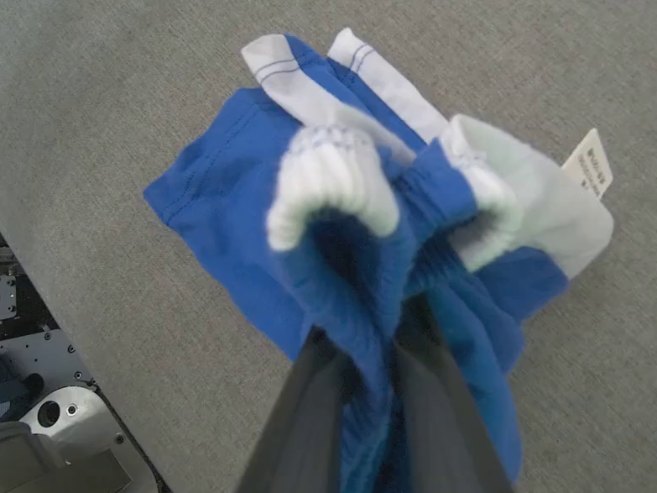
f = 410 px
If I'm looking through this camera, how far away is the spot at (2, 395) in cm? A rough figure will do.
Answer:
around 46 cm
If I'm looking through this camera, how far away is the label at (588, 165) in cm? A rough figure will do.
Answer:
around 20 cm
If I'm looking through this camera, how far away is the spot at (433, 52) in cm? A rough figure will do.
Answer:
around 22 cm
If I'm looking through this camera, how far away is the spot at (615, 260) in cm? A rough figure will do.
Answer:
around 19 cm
If I'm looking through this camera, how far away is the spot at (180, 378) in cm? A rough figure will do.
Answer:
around 24 cm
If I'm looking through this camera, how far away is the spot at (257, 142) in cm? A rough figure will do.
Answer:
around 20 cm
Which sits in front relative to the camera, the spot at (47, 432) or the spot at (405, 126)?
Answer:
the spot at (405, 126)
